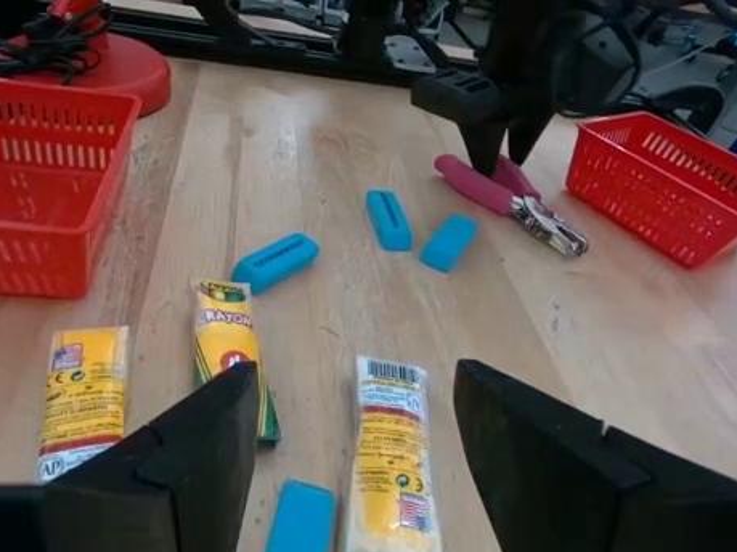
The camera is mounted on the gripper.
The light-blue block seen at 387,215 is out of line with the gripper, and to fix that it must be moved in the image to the left.
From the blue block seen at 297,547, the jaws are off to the right as seen in the photo.
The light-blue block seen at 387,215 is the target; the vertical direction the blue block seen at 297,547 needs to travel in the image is up.
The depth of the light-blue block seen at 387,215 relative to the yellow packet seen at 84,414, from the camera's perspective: farther.
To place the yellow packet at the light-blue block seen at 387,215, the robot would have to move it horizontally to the right in the image.
